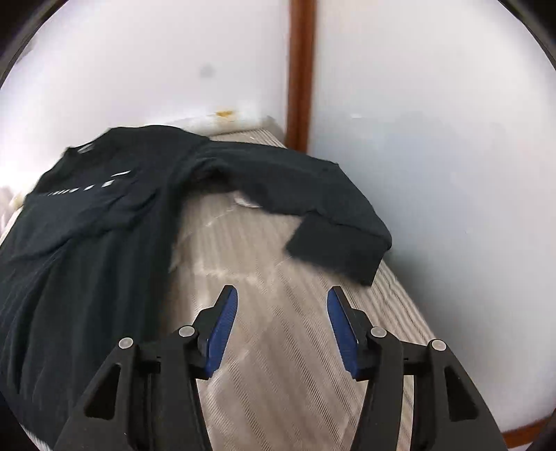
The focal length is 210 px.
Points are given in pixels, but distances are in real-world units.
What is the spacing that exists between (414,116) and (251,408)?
1.345ft

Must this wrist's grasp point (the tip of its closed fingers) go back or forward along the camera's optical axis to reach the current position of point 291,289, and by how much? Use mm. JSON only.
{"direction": "forward", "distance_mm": 60}

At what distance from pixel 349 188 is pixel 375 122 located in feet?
0.56

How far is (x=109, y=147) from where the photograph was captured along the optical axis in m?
0.35

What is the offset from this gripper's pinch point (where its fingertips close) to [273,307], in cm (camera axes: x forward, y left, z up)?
(4.8, 0.8, -2.5)

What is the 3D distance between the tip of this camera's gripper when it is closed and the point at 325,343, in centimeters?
6.6

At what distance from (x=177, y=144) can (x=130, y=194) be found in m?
0.17

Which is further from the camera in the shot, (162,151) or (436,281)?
(162,151)

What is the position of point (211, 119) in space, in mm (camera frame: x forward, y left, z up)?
(435, 166, 274)

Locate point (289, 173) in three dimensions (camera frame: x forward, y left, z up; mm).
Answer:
(302, -11, 90)

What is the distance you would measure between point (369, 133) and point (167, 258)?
393 mm

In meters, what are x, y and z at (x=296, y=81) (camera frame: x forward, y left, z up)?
(0.446, -0.039, 0.394)

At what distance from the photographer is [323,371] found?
0.14 metres

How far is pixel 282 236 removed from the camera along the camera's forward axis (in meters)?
0.23

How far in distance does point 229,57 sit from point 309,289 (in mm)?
554

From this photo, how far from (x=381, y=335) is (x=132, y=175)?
1.307ft

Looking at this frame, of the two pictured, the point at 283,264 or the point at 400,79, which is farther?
the point at 400,79

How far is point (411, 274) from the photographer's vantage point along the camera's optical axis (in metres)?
0.35

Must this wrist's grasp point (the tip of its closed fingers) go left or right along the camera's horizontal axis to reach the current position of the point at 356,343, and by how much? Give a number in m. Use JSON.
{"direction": "right", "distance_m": 0.026}

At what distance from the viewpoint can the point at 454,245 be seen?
25.1 centimetres

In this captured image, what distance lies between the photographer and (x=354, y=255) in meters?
0.20

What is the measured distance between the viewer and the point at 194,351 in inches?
2.58

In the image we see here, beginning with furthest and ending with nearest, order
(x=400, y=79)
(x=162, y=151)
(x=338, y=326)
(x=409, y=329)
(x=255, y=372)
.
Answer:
1. (x=162, y=151)
2. (x=400, y=79)
3. (x=409, y=329)
4. (x=255, y=372)
5. (x=338, y=326)

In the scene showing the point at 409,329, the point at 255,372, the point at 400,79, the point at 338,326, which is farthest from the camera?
the point at 400,79

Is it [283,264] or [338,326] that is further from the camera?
[283,264]

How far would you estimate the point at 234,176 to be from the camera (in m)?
0.26

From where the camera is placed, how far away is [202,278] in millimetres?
193
